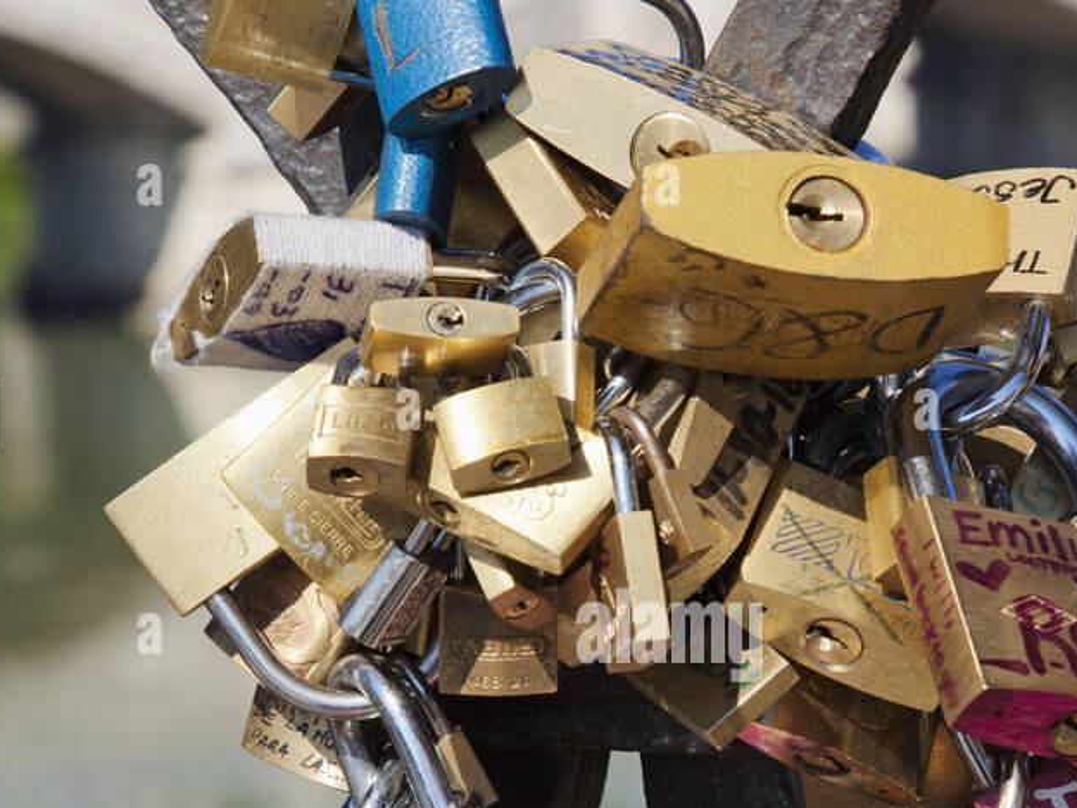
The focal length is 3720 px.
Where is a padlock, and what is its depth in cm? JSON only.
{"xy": [791, 266], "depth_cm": 55.7}
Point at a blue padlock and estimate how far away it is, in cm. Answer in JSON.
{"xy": [437, 28], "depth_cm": 58.4}
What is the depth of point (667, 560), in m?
0.58
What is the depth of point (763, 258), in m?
0.56
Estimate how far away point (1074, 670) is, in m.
0.57
